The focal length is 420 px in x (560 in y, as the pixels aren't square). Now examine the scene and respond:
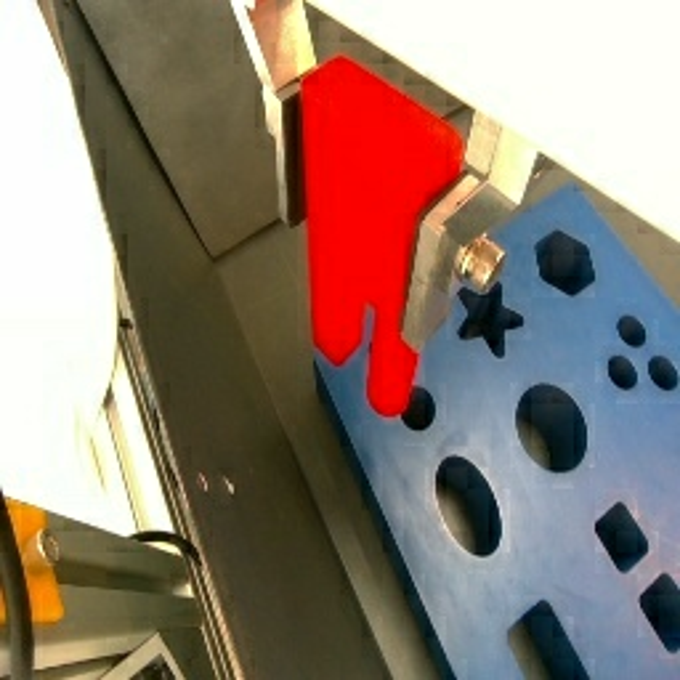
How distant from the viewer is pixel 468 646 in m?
0.21

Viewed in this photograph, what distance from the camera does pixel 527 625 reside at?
0.835 ft

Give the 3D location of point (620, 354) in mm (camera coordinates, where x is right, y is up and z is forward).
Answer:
(188, -6, 269)

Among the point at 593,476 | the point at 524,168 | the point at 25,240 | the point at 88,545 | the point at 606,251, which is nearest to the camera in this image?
the point at 524,168

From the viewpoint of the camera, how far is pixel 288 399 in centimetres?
31.5

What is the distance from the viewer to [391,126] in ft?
0.37

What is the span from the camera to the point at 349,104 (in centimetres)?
12.0

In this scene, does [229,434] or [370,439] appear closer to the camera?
[229,434]

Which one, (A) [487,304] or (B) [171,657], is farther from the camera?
(A) [487,304]

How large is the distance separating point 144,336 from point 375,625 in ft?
0.63

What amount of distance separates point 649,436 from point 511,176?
0.23m

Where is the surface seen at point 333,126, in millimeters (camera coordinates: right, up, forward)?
(0, 48, 122)

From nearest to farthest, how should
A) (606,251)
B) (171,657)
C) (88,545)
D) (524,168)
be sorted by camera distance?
1. (524,168)
2. (88,545)
3. (171,657)
4. (606,251)

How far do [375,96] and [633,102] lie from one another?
0.07m

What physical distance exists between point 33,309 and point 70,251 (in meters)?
0.05

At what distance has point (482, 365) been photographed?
26.8 centimetres

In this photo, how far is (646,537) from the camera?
0.23 meters

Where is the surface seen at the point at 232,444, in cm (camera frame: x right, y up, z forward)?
(-5.0, -3.9, 21.0)

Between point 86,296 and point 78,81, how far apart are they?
16.7 cm

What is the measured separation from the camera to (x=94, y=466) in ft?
1.02

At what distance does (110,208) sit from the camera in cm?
19.9

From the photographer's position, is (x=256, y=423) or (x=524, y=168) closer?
(x=524, y=168)

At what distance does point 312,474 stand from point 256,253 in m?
0.15
